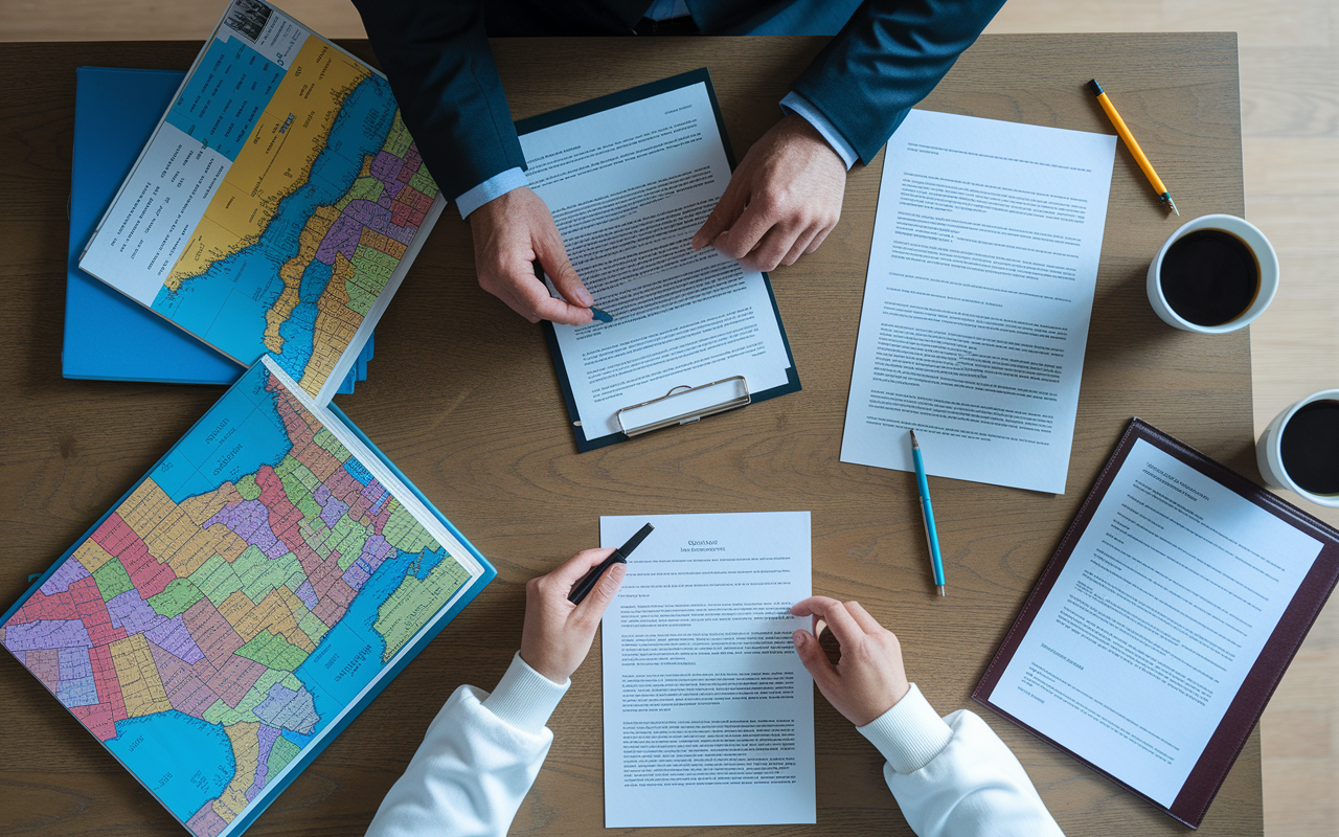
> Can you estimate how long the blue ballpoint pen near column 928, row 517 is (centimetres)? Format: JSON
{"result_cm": 14.7}
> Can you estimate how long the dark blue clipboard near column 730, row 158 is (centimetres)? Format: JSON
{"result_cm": 31.6}
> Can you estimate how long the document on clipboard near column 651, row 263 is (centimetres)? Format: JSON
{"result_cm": 30.2}
